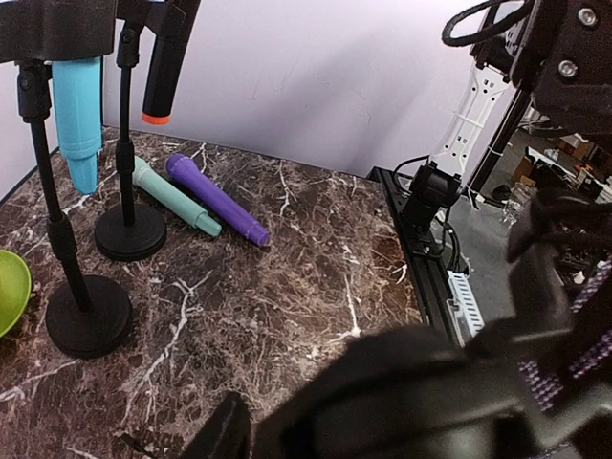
Range to the point at (339, 175)? Answer: Looks like 28.4 inches.
does the point at (199, 54) exceed 45 inches in distance from the camera Answer: No.
Given 23 inches, is the point at (226, 382) nearer the camera than that? Answer: Yes.
Estimate how far from the lens the point at (336, 220) is. Answer: 23.1 inches from the camera.
What depth would a depth sensor at the camera report for the point at (45, 47)? Answer: The camera is 5.0 inches from the point at (45, 47).
